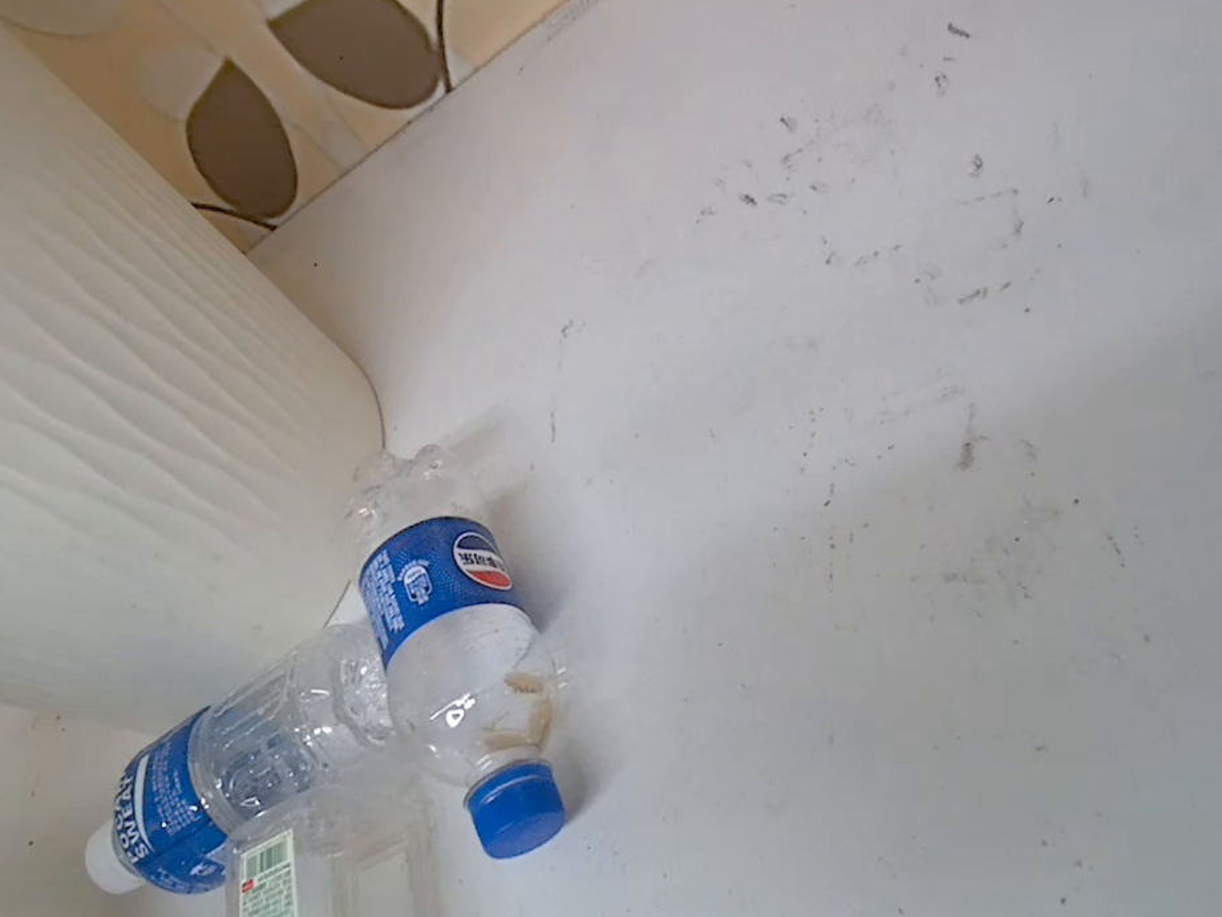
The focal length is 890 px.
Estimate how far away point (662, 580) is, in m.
0.338
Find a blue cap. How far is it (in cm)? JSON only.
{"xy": [513, 802], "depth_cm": 29.4}
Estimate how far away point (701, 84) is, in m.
0.428
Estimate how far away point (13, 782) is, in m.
0.542
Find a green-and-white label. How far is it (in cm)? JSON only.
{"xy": [264, 907], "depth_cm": 30.6}
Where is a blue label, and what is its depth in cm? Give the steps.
Location: (442, 569)
Edges: (367, 608), (499, 551)
Apparent size = √((499 - 367)² + (608 - 551)²) = 144 px
Real size ≈ 5.3 cm
Depth = focal length × real size / apparent size = 890 × 5.3 / 144 = 32.8 cm
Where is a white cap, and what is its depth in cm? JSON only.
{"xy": [105, 868], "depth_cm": 38.7}
